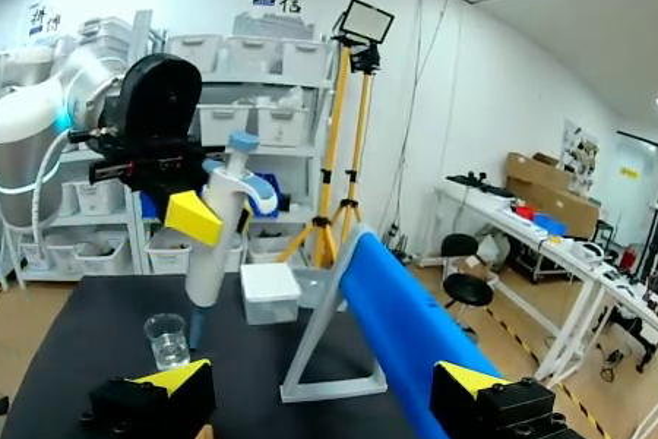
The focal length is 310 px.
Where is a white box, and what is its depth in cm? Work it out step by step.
Position in the image: (268, 284)
Endpoints: (244, 296), (299, 290)
Span in the image = √((299 − 244)² + (296 − 290)²) = 55 px
Actual span ≈ 10.6 cm
Depth = focal length × actual span / span in the image = 310 × 10.6 / 55 = 59.7 cm
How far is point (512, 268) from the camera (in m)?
2.88
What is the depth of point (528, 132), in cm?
271.3
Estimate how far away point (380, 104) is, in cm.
223.0
